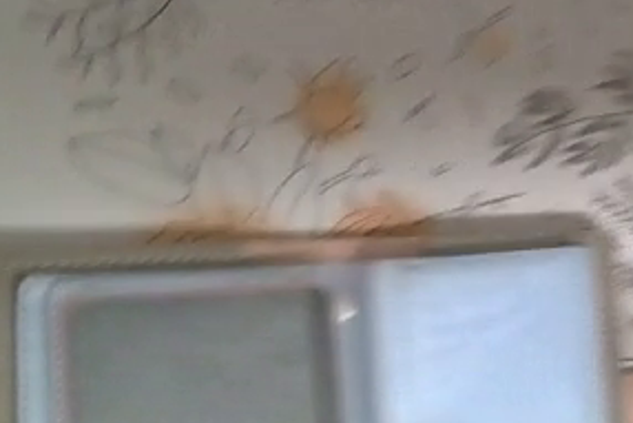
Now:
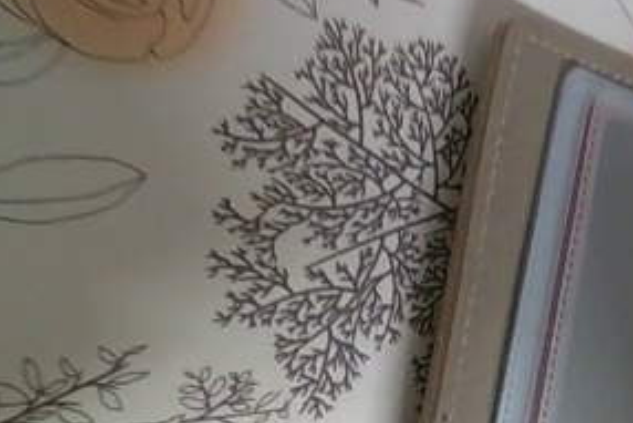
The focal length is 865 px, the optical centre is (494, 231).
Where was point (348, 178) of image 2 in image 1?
out of view
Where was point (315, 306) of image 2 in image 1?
out of view
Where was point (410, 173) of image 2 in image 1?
out of view
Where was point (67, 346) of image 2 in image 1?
out of view
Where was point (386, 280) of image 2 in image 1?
out of view
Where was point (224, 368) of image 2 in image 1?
out of view
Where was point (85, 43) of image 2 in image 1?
out of view
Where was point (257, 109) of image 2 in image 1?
out of view
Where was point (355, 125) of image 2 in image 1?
out of view
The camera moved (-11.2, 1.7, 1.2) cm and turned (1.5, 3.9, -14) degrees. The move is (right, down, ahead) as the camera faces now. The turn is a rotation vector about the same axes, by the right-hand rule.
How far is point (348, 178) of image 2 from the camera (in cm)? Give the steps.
Same point in image 1: out of view, so can't triangulate
Depth by eye ≈ 13.2 cm
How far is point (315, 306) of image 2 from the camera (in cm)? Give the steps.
Same point in image 1: out of view, so can't triangulate
Depth by eye ≈ 12.9 cm
